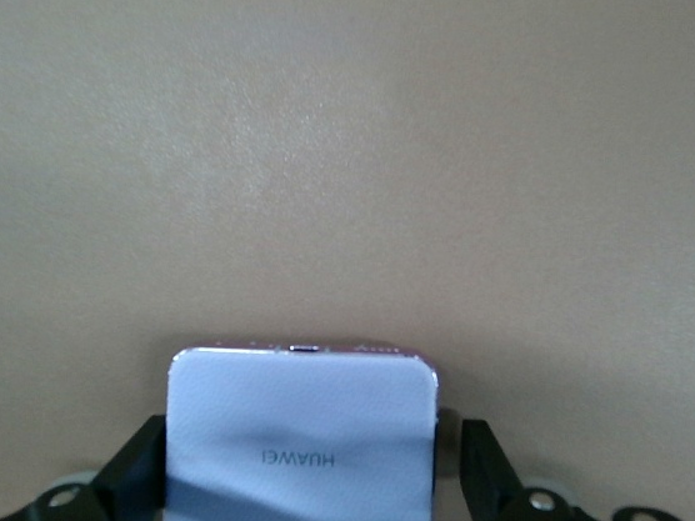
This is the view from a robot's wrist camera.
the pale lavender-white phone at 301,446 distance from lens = 12.9 centimeters.
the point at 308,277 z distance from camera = 14.9 centimeters.
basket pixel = Basket not visible.
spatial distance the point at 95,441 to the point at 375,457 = 8.5 centimeters.
